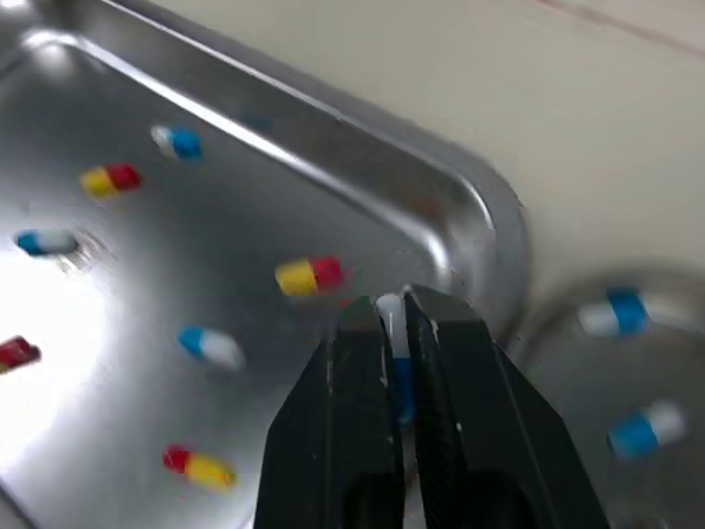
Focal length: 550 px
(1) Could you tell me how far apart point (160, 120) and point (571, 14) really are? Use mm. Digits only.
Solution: 198
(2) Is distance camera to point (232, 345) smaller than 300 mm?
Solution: Yep
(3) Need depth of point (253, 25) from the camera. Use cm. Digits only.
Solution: 27.4
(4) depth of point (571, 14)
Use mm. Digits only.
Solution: 257
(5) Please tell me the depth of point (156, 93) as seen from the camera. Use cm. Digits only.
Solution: 26.0
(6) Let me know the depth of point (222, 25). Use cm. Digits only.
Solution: 27.6
